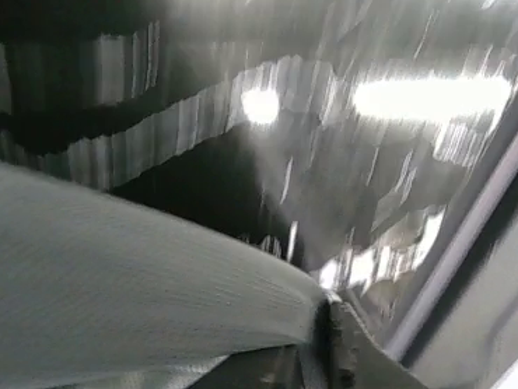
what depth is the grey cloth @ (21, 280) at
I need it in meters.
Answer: 0.102
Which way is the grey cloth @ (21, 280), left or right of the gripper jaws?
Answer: left
